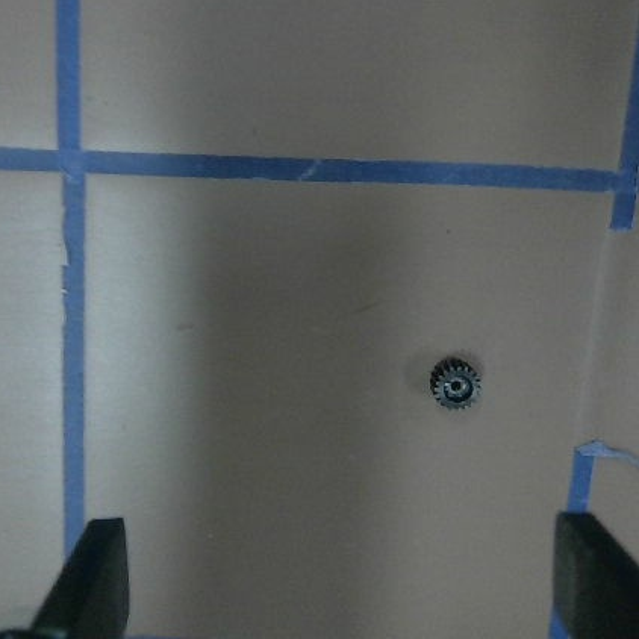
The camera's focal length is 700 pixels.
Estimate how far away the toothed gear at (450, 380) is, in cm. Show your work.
Physical size ≈ 2.4 cm
Endpoints: (436, 366), (472, 402)
Size in the image = √((472 − 436)² + (402 − 366)²) = 51 px
Depth = focal length × physical size / size in the image = 700 × 2.4 / 51 = 32.9 cm
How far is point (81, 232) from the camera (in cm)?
30.6
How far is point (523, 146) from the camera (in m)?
0.300
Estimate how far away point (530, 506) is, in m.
0.333
